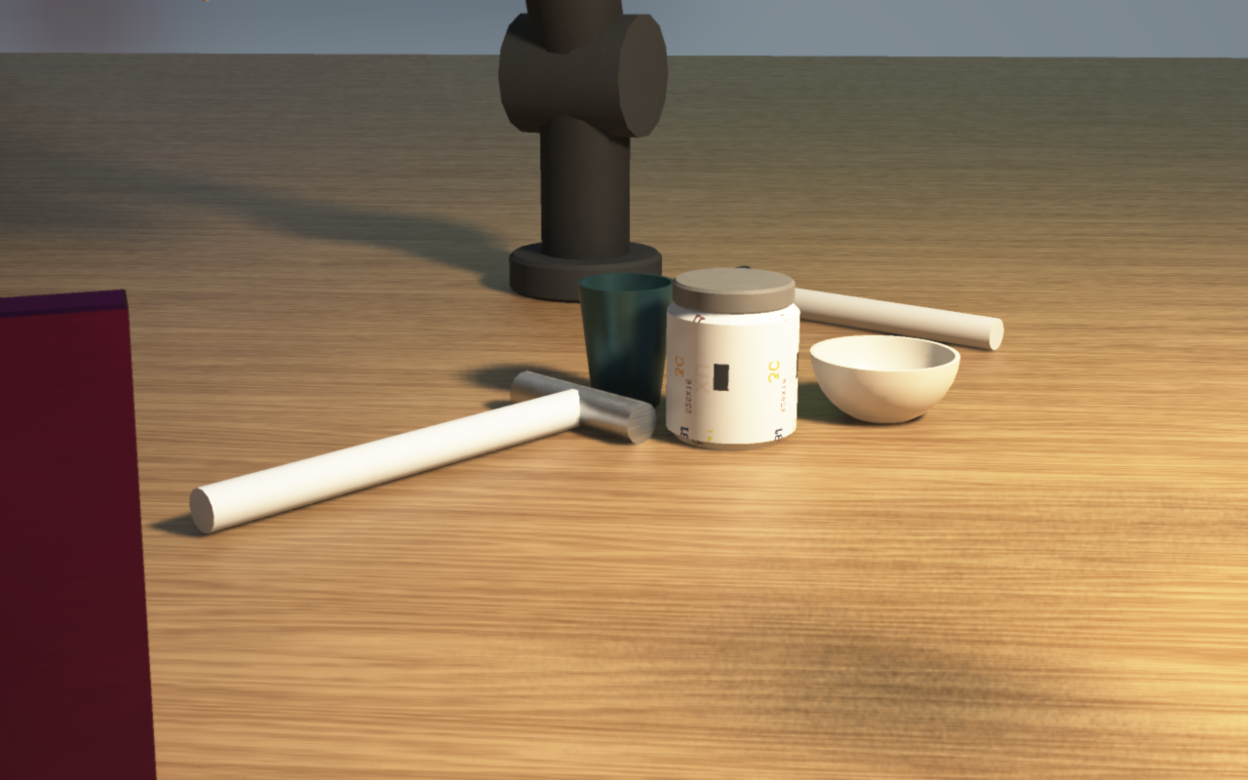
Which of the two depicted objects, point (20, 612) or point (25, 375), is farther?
point (20, 612)

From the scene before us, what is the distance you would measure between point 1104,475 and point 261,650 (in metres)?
0.504

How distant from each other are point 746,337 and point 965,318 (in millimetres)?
339

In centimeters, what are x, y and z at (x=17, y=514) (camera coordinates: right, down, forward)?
(-17.4, 3.6, 43.1)

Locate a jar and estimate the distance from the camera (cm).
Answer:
(732, 358), 91.7 cm

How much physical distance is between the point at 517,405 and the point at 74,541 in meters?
0.509

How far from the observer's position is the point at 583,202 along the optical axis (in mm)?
1356

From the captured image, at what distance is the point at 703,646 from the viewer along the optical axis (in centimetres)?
66.5

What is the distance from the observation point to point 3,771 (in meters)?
0.508

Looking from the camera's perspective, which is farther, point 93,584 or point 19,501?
point 93,584

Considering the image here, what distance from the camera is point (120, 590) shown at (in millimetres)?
466

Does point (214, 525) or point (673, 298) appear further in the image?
point (673, 298)

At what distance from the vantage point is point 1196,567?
0.754 metres

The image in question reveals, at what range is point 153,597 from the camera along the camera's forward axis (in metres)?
0.718

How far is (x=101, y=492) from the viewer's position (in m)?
0.436

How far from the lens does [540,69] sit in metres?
1.325

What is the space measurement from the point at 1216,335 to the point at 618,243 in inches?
20.44

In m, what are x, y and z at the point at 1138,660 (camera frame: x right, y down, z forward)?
(0.223, 0.117, 0.652)

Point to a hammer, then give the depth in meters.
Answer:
[423, 449], 0.881 meters
